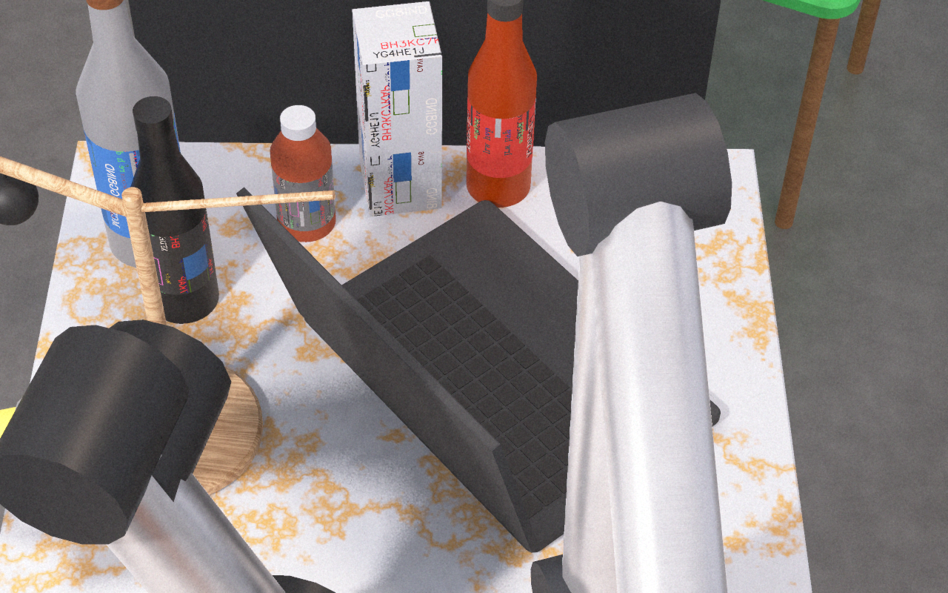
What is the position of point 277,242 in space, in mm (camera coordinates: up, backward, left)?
(42, -1388, 153)

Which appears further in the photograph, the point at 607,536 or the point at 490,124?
the point at 490,124

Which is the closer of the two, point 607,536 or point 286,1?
point 607,536

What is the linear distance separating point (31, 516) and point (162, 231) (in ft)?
1.450

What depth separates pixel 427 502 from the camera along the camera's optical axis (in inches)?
56.71

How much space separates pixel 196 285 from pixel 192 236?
0.199 feet

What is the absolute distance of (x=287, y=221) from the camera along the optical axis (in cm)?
159.7

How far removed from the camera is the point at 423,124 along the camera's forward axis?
1551 millimetres

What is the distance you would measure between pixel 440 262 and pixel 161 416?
22.13 inches

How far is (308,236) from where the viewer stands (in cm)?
160.8

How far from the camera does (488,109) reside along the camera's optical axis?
1548mm

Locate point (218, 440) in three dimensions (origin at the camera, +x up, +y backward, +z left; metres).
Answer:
(-0.118, -1.459, 0.208)

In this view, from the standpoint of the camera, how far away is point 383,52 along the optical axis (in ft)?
4.902

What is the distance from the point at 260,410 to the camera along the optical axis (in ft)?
4.858

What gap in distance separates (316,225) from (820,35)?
1.103 meters

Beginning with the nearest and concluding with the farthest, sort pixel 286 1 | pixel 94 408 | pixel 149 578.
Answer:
pixel 94 408, pixel 149 578, pixel 286 1

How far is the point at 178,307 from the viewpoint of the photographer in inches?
60.43
